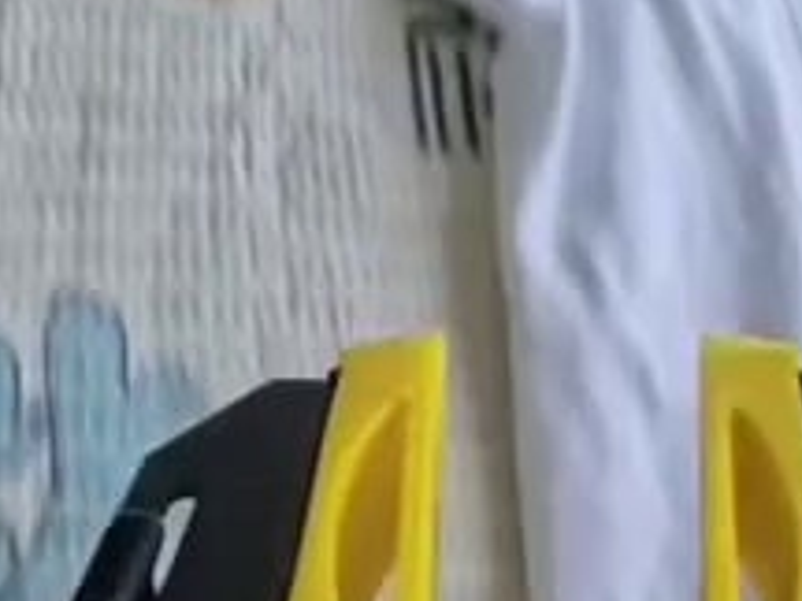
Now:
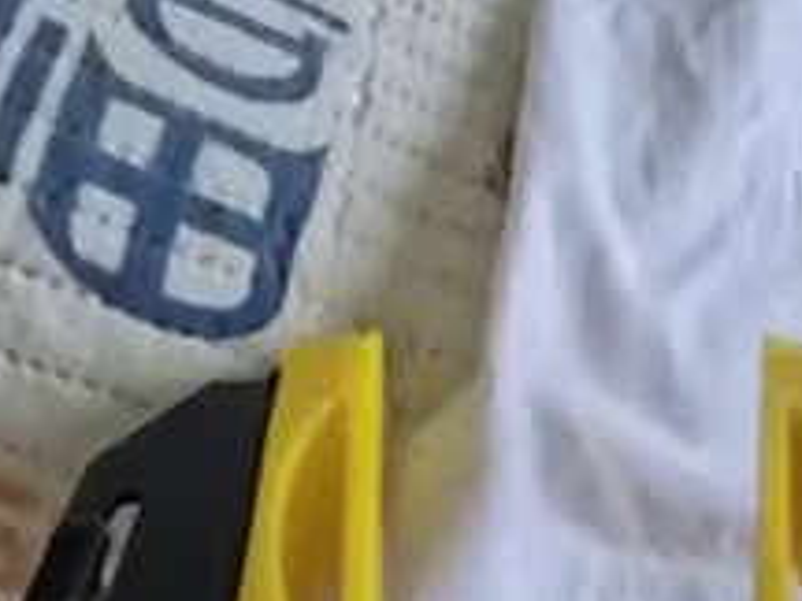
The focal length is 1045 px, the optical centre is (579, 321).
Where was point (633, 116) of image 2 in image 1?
out of view
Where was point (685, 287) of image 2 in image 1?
out of view
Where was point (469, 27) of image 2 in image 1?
out of view
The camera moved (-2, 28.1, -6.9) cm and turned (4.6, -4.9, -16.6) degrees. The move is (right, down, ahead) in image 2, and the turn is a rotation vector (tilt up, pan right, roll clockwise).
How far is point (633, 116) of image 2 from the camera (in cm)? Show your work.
Same point in image 1: out of view, so can't triangulate
Depth by eye: about 28.9 cm
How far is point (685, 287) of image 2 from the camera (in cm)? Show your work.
Same point in image 1: out of view, so can't triangulate
Depth by eye: about 27.2 cm
